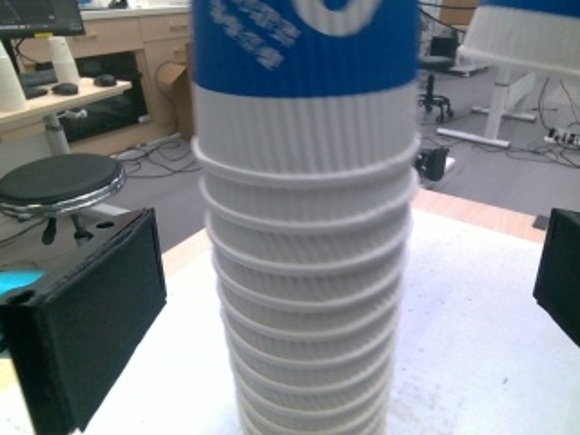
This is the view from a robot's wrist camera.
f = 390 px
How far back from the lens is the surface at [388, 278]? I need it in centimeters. 13.8 centimeters
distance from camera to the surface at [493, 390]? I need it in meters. 0.350 meters
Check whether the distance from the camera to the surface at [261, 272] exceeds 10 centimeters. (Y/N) Y
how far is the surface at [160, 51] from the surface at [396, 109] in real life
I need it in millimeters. 3003 millimeters
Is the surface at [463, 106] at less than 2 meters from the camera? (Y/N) N
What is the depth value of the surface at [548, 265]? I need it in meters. 0.088 meters
